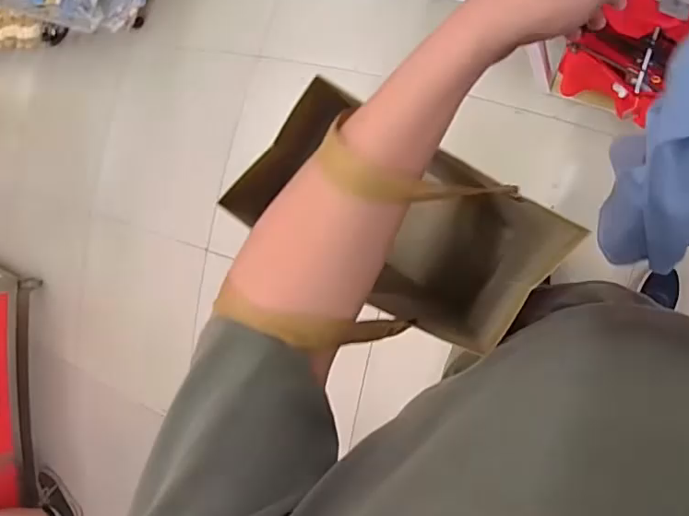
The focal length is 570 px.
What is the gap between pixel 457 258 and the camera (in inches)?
28.09

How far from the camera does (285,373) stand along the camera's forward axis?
0.933ft

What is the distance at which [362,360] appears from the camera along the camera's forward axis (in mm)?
1566

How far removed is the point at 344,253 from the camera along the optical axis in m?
0.331

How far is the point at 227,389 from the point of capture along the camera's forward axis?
0.870 ft

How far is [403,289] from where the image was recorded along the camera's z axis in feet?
2.336

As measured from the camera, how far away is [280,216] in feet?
1.056
